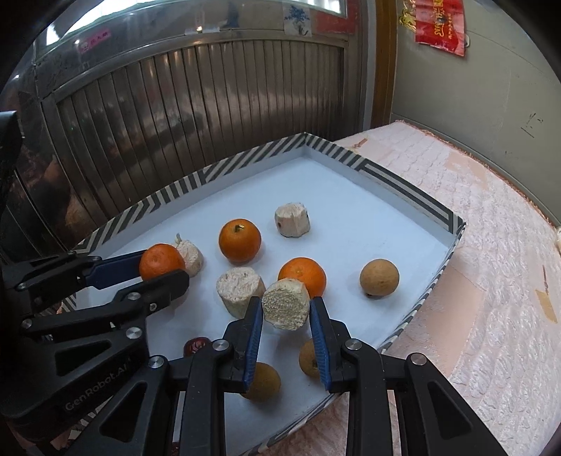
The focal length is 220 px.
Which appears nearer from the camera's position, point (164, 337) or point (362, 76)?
point (164, 337)

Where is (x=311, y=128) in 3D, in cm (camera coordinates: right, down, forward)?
(7.4, -29.6, 46.9)

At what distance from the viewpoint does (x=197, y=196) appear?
0.719 feet

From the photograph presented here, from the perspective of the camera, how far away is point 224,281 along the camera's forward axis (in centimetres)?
13.7

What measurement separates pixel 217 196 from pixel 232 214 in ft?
0.131

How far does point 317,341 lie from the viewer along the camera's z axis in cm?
9.1

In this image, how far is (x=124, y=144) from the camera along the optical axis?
8.89 inches

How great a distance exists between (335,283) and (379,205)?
109 millimetres

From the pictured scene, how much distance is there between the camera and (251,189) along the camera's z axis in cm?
23.3

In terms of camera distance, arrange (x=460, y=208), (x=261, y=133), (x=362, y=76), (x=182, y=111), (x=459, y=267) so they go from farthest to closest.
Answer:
(x=362, y=76), (x=261, y=133), (x=182, y=111), (x=460, y=208), (x=459, y=267)

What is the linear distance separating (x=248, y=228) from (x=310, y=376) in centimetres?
10.6

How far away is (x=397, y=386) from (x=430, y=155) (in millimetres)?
408

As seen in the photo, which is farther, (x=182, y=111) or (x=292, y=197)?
(x=182, y=111)

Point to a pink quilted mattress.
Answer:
[490, 281]

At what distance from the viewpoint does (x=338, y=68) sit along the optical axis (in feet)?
1.274

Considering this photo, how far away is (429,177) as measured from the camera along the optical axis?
0.253 metres

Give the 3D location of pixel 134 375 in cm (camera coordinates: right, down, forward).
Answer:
(-5.2, 4.5, 5.3)

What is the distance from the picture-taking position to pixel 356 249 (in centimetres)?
17.2

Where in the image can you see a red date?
[195,346]
